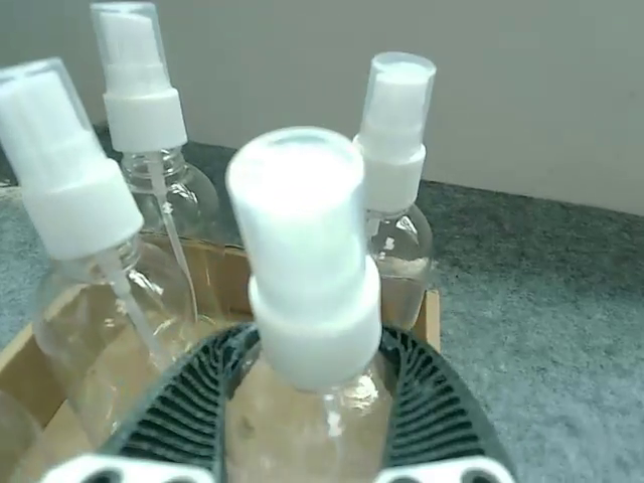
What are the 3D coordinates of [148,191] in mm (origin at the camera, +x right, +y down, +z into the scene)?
(-63, -17, 155)

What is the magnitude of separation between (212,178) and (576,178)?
26.3 centimetres

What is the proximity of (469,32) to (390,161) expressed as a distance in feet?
0.658

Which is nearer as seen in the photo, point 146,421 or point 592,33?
point 146,421

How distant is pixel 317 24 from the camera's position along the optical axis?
29.8cm

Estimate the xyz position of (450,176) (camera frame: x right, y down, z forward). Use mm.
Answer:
(89, -50, 346)

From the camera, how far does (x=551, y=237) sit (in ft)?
1.007

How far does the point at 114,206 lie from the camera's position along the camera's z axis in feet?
0.350

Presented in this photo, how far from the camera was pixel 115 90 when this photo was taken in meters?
0.137

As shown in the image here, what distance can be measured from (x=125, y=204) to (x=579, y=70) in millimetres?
286

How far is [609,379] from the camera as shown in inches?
8.73

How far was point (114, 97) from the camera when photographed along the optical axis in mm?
138

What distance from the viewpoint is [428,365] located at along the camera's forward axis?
10.1 cm

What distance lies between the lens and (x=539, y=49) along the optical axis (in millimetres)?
282

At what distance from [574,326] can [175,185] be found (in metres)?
0.216

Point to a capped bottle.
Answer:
(302, 252)

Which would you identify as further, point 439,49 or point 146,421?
point 439,49
